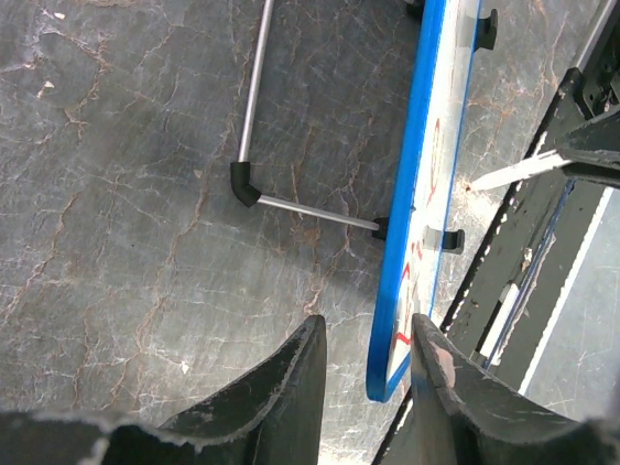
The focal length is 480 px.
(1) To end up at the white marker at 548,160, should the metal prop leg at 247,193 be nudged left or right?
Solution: Right
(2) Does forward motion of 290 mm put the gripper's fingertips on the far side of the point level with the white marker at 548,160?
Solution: Yep
